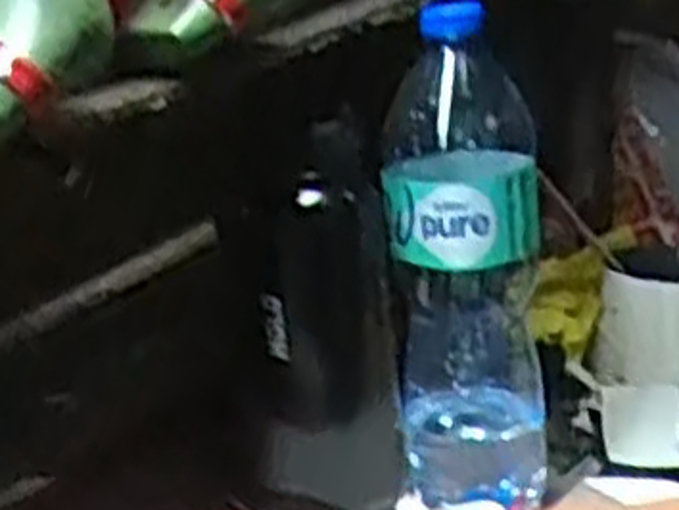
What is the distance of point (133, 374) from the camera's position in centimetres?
67.9

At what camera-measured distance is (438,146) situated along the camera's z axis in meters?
0.691

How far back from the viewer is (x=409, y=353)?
0.721 meters

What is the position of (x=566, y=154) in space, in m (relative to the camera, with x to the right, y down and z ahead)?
(0.158, -0.070, 0.924)

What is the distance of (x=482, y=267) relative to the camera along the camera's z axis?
67.5 centimetres

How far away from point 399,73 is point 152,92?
170mm

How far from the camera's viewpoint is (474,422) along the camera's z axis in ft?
2.388

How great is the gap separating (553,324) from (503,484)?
222mm

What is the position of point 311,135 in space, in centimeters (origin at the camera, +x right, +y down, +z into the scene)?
(-1.4, -6.0, 66.5)

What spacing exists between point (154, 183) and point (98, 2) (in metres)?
0.204

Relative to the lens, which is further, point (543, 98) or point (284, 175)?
point (543, 98)

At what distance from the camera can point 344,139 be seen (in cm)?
67.2

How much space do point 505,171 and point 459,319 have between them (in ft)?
0.274

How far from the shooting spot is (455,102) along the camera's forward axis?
68.0cm

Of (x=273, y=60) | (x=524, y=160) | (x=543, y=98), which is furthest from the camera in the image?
(x=543, y=98)

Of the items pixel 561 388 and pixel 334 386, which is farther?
pixel 561 388

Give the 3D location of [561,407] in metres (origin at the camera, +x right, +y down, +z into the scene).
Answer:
(0.148, 0.102, 0.877)

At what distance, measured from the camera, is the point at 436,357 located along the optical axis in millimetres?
720

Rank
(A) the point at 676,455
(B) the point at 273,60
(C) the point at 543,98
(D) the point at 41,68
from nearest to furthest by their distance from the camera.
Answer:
(D) the point at 41,68 → (B) the point at 273,60 → (A) the point at 676,455 → (C) the point at 543,98

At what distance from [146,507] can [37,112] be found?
30.1 cm

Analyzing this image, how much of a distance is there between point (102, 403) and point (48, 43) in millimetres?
275

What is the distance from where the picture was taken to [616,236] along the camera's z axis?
0.977 metres

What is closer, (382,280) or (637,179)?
(382,280)
